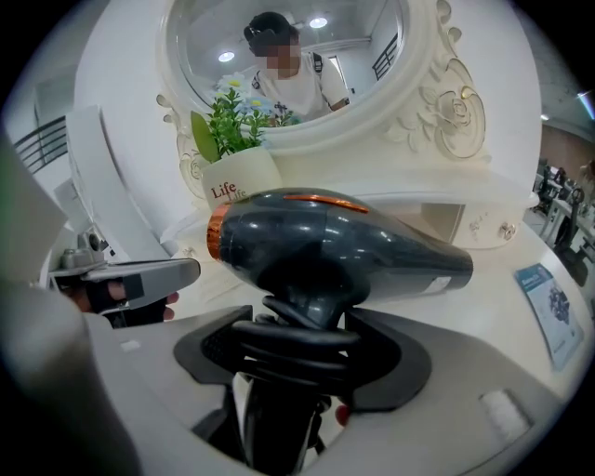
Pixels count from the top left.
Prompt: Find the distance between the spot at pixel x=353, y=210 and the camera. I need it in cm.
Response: I'd estimate 7.9 centimetres.

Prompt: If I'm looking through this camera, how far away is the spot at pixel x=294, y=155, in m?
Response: About 0.214 metres.

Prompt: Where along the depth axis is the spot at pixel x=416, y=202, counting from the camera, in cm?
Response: The spot at pixel x=416, y=202 sits about 11.9 centimetres away.

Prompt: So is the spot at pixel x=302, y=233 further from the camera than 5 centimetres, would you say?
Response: Yes

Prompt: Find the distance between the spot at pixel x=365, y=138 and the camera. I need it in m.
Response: I'd estimate 0.175 metres.

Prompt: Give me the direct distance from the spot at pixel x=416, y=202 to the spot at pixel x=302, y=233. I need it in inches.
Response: Roughly 5.3 inches in a straight line.

